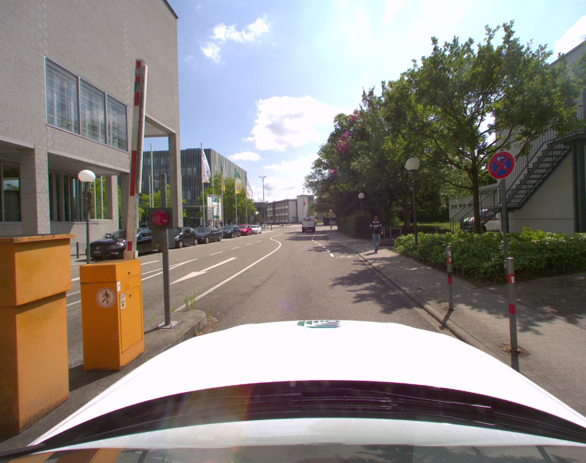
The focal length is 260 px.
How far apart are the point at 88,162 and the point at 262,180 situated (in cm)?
6141

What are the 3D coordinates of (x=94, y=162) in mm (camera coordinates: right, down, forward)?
(-10277, -3584, 14593)

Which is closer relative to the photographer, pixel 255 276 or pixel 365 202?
pixel 255 276

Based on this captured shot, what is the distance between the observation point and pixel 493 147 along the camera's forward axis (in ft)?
29.3

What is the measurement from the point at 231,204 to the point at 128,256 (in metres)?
59.9

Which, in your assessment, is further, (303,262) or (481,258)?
(303,262)

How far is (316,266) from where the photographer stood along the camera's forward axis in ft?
30.0

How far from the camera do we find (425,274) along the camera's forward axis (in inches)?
263

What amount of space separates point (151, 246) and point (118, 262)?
34.4 inches

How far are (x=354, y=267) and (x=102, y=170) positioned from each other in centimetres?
1558

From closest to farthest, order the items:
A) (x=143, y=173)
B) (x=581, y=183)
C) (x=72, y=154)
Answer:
1. (x=143, y=173)
2. (x=581, y=183)
3. (x=72, y=154)

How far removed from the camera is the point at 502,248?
19.8 feet

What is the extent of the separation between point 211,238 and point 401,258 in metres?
18.0

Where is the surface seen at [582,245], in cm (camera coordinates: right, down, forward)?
(664, 32, 549)

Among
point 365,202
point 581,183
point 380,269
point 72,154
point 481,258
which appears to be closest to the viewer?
point 481,258

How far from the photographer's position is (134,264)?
9.67 feet

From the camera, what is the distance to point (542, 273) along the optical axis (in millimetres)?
5249

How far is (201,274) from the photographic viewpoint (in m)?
8.38

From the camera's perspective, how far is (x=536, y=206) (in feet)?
38.1

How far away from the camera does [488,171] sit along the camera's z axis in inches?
218

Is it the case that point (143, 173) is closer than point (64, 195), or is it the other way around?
point (143, 173)

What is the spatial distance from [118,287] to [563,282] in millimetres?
7118

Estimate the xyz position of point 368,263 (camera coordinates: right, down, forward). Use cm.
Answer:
(276, 113, 937)
